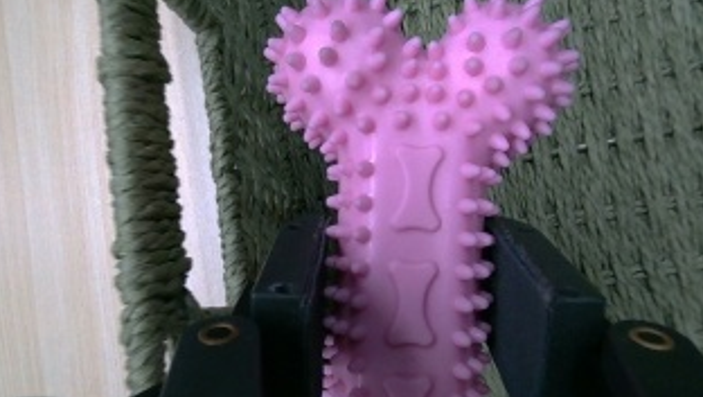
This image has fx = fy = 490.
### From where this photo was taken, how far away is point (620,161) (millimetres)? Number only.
188

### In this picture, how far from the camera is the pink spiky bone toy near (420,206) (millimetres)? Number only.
79

